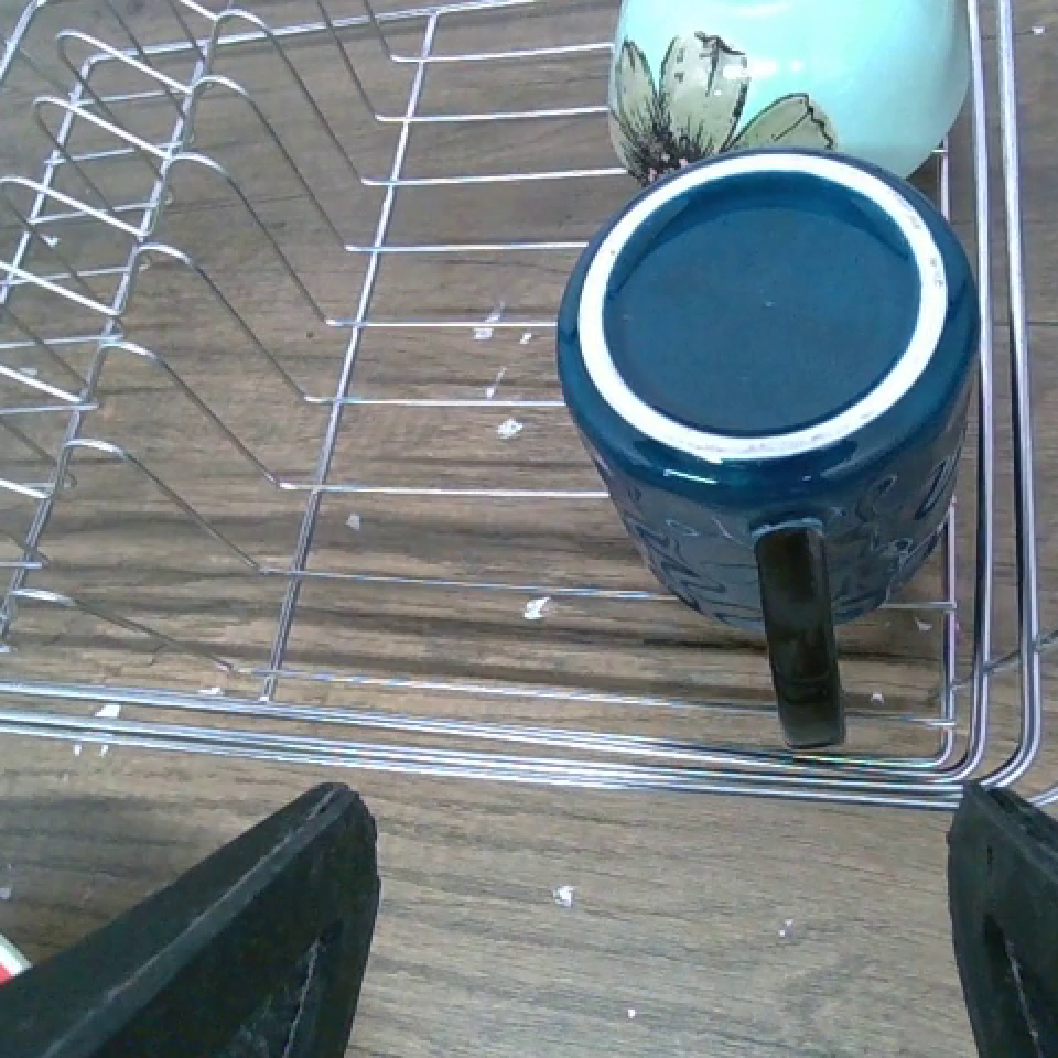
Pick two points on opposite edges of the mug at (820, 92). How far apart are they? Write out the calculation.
Actual span ≈ 11.1 cm
Opposite edges: (609, 92), (964, 92)
Span in pixels = 964 - 609 = 355 px
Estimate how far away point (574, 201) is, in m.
0.329
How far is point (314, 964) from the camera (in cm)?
8.1
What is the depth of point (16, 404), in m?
0.356
